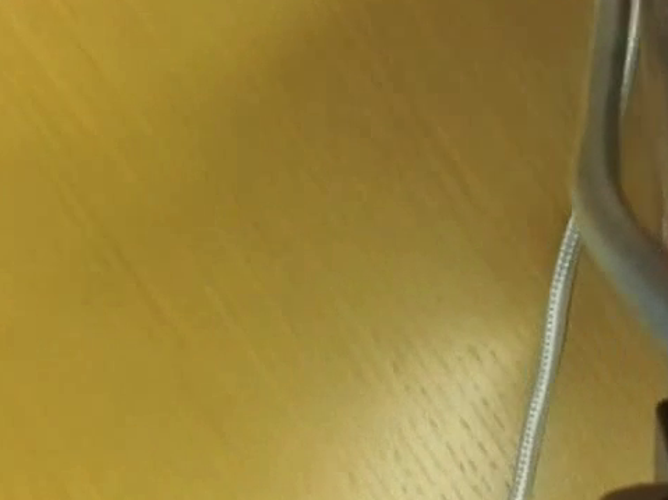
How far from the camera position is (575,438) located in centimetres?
31.6

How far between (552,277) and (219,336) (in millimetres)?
109

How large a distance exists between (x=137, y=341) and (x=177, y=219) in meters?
0.042

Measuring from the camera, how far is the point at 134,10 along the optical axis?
340 millimetres

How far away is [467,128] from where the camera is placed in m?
0.317

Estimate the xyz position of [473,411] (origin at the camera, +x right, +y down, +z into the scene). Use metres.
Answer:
(0.044, 0.052, 0.323)

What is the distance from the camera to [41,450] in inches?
14.07

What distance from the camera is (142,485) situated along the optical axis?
0.350 m

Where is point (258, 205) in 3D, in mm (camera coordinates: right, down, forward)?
(-23, -14, 335)

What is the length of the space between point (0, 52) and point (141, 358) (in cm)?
10.5

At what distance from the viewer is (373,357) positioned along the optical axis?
0.329 m

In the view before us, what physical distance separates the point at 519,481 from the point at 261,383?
0.089 meters

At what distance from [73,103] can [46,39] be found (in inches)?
0.82

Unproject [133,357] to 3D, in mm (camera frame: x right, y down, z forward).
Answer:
(-63, 35, 348)

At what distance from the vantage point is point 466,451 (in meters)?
0.324

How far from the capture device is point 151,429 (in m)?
0.348

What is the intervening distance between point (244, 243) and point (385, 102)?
0.063 metres

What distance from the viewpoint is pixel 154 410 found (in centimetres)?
34.7
